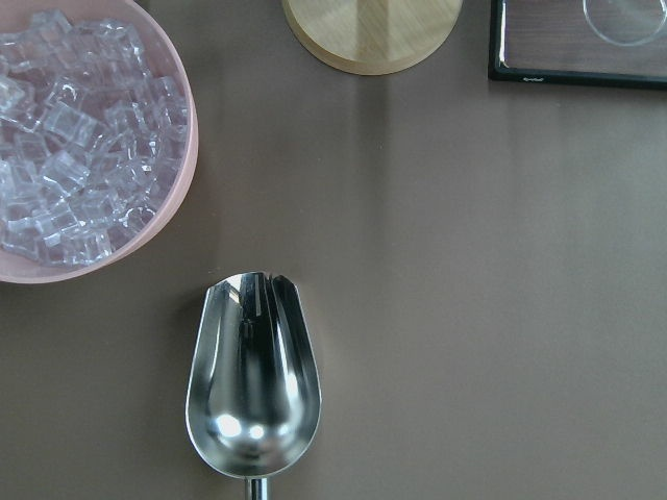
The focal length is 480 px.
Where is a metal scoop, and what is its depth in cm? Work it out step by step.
Position in the image: (253, 388)
Edges: (240, 478), (276, 276)
Size in pixels = √((276 - 240)² + (478 - 276)²) = 205 px
Actual size ≈ 14.5 cm
Depth = focal length · actual size / size in pixels = 480 · 14.5 / 205 = 34.0 cm
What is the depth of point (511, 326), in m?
0.383
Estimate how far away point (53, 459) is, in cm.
38.1
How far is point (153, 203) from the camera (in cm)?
32.9
